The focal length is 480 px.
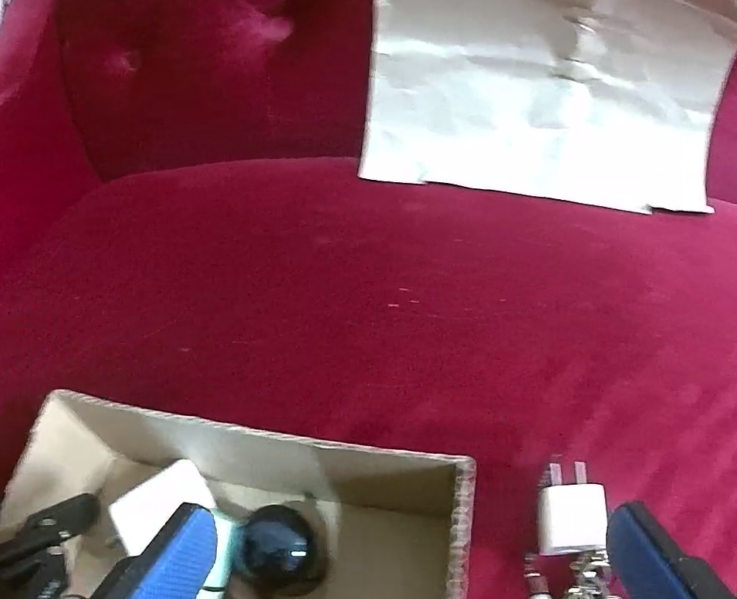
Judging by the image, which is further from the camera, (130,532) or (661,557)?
(130,532)

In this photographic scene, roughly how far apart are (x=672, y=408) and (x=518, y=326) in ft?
0.348

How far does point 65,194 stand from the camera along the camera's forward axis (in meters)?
0.452

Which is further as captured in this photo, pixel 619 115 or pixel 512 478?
pixel 619 115

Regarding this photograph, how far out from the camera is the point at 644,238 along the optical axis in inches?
12.39

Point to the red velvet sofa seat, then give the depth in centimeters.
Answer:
(579, 311), 27.5 centimeters

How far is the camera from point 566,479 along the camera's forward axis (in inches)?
8.09

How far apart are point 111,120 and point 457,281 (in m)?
0.434

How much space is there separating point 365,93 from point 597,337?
0.919ft

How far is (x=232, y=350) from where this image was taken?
0.282 m

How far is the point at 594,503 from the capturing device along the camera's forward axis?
0.175m

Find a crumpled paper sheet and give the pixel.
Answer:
(548, 64)

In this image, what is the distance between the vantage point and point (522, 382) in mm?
247

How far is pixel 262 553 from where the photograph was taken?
16.6 cm

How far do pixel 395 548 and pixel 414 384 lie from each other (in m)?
0.092

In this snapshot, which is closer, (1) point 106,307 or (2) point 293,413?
(2) point 293,413

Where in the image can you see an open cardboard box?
[459, 575]

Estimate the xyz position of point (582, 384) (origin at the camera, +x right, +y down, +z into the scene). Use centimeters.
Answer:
(12.0, 4.6, 24.0)

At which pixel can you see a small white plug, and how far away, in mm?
[571, 517], 174 mm

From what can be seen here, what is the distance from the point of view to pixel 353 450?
0.166m

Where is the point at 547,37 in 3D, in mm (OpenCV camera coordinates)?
(132, -211, 307)
